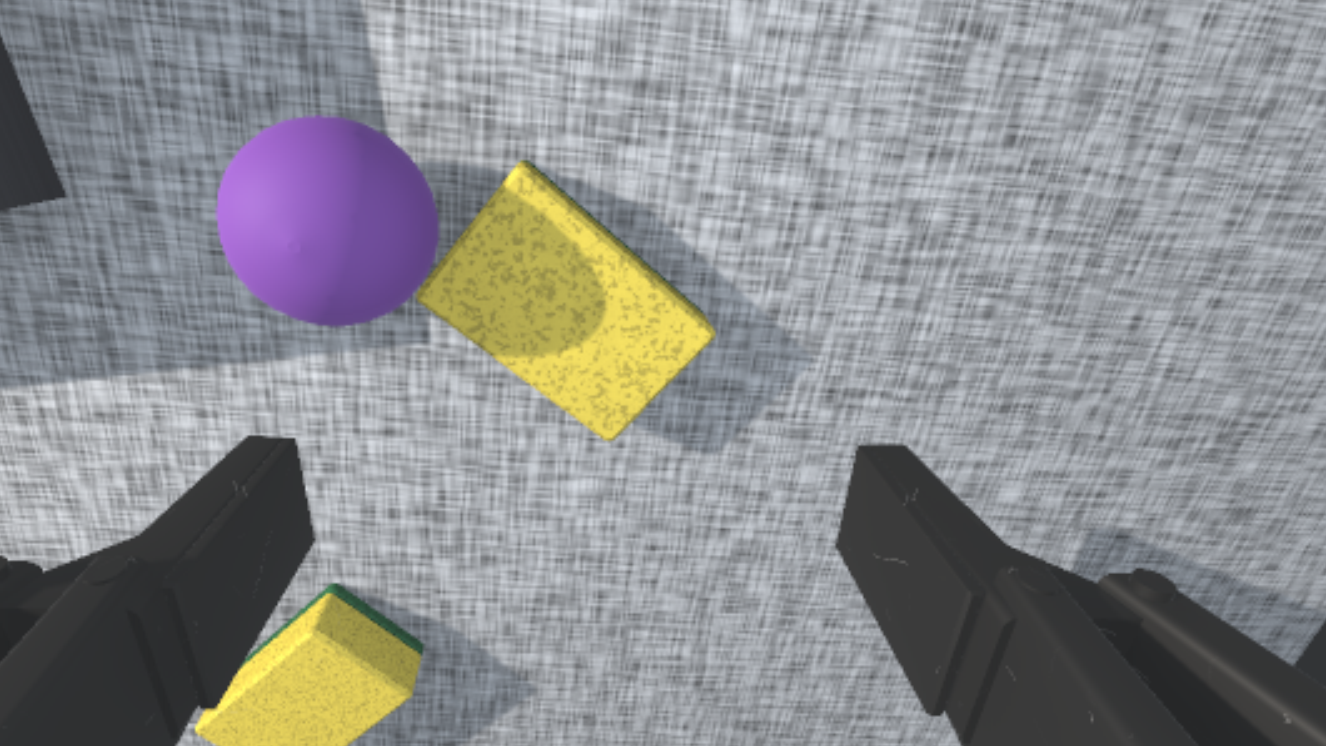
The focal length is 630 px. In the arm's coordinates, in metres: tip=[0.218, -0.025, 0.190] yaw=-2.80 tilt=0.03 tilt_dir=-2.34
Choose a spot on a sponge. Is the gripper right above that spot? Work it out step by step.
Sponge: at (566, 304)
Where the gripper would land: (570, 306)
Offset right in the picture ≈ -0.002 m
Offset up in the picture ≈ 0.001 m
Picture right, in the arm's axes = (cos(yaw), sin(yaw)) = (cos(-2.80), sin(-2.80)) = (-0.942, -0.335)
Picture up, in the arm's axes = (-sin(yaw), cos(yaw)) = (0.335, -0.942)
Move = offset right × picture right + offset up × picture up = -0.002 × (-0.942, -0.335) + 0.001 × (0.335, -0.942) = (0.002, 0.000) m
Target = tip + move = (0.218, -0.025) + (0.002, 0.000) = (0.220, -0.025) m
Length of the move = √(0.002² + 0.000²) = 0.002 m
Lined up (within 0.02 m)? 0.002 < 0.02, so yes
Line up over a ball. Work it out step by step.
Ball: at (326, 221)
Where the gripper would land: (570, 306)
Offset right in the picture ≈ -0.069 m
Offset up in the picture ≈ 0.037 m
Picture right, in the arm's axes = (cos(yaw), sin(yaw)) = (cos(-2.80), sin(-2.80)) = (-0.942, -0.335)
Picture up, in the arm's axes = (-sin(yaw), cos(yaw)) = (0.335, -0.942)
Move = offset right × picture right + offset up × picture up = -0.069 × (-0.942, -0.335) + 0.037 × (0.335, -0.942) = (0.077, -0.012) m
Target = tip + move = (0.218, -0.025) + (0.077, -0.012) = (0.295, -0.037) m
Length of the move = √(0.077² + (-0.012)²) = 0.078 m
Lined up before the move (within 0.02 m)? 0.078 ≥ 0.02, so no
